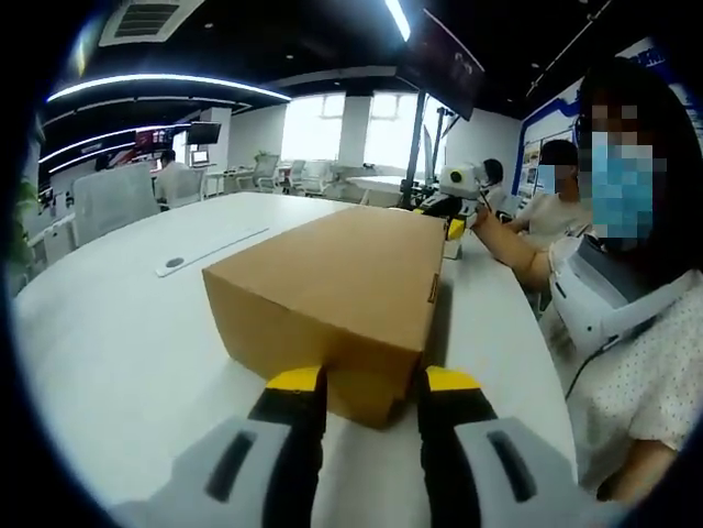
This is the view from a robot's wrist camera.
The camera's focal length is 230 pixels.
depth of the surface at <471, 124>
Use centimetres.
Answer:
341
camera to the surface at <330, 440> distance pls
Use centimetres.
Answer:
13
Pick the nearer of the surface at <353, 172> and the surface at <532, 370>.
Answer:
surface at <532, 370>
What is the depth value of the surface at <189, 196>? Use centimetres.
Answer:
185
